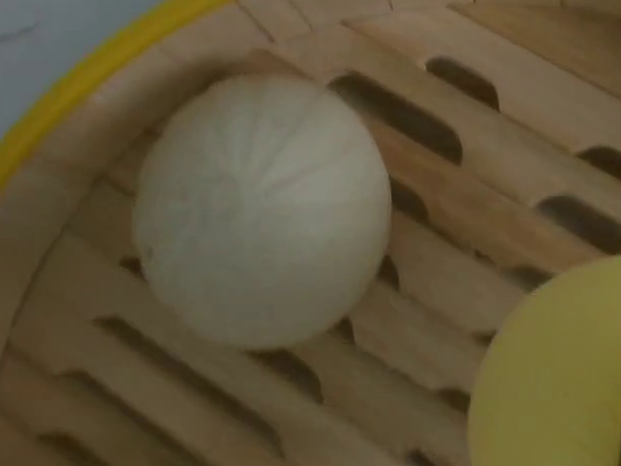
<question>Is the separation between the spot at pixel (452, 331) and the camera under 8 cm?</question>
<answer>No</answer>
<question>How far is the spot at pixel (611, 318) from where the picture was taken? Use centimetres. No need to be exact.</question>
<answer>12 cm</answer>
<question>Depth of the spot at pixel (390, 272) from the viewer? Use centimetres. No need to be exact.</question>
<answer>19 cm</answer>
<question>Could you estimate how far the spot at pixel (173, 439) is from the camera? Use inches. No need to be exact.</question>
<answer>8 in</answer>
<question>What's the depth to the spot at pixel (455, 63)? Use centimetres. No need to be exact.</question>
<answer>19 cm</answer>
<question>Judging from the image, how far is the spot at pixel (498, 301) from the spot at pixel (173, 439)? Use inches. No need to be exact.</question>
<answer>3 in</answer>
